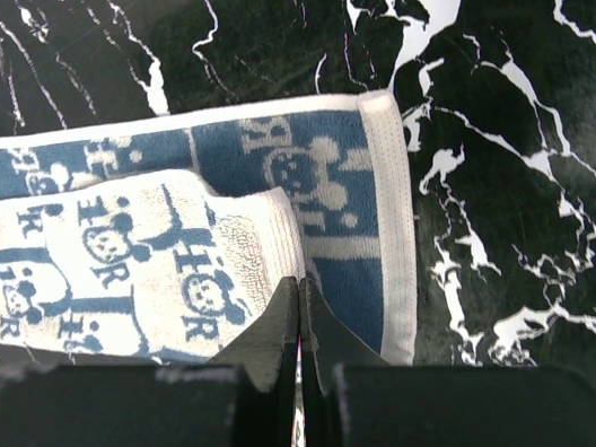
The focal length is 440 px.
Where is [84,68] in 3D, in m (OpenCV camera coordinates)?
(-0.108, -0.079, 0.225)

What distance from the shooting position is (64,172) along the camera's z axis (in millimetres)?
252

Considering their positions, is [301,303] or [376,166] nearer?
[301,303]

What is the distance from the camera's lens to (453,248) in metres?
0.186

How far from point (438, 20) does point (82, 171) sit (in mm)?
196

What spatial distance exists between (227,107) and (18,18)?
128 millimetres

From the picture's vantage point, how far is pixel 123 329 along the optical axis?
0.881ft

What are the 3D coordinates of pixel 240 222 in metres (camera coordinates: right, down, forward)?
(-0.026, 0.000, 0.205)

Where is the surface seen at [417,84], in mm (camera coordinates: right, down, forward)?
(45, -53, 168)

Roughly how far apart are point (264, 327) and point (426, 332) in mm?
129

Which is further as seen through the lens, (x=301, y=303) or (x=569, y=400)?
(x=301, y=303)

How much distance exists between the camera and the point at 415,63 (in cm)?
16.6

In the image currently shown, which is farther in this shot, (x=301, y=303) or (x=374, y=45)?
(x=374, y=45)

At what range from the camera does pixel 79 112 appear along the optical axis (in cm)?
23.6

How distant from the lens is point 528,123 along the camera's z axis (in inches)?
6.25

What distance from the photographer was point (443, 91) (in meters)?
0.166

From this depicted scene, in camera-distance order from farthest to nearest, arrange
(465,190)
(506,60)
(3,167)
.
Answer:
(3,167), (465,190), (506,60)

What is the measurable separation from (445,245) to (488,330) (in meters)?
0.044

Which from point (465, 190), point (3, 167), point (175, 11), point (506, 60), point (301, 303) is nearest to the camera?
point (301, 303)

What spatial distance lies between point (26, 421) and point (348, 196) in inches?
6.60

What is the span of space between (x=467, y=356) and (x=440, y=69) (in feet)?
0.415

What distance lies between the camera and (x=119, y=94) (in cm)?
22.2

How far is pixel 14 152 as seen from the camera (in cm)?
26.1
